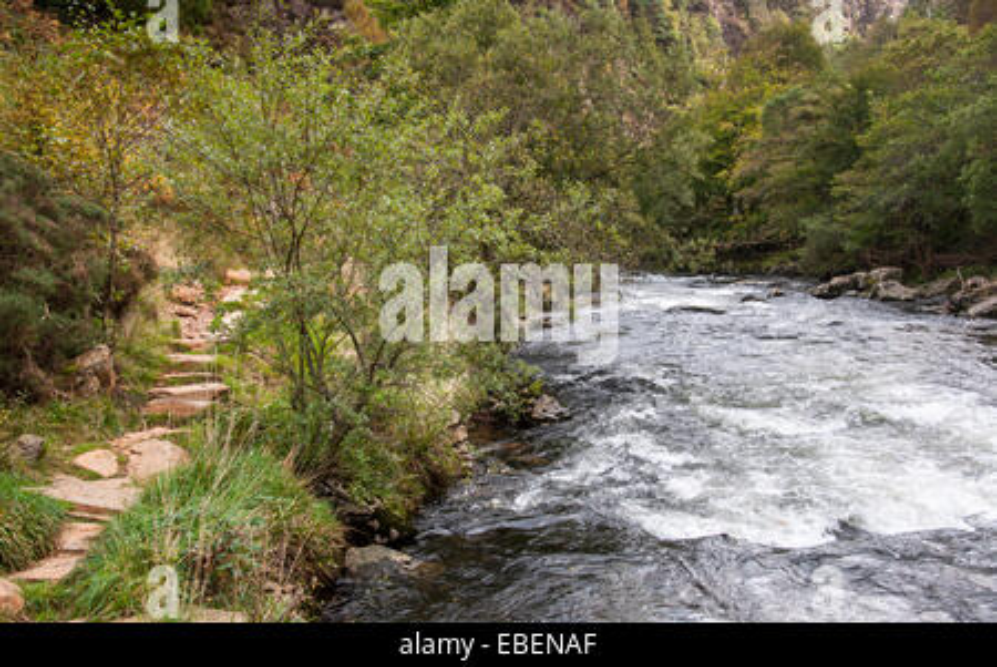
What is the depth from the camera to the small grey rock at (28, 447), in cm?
490.6
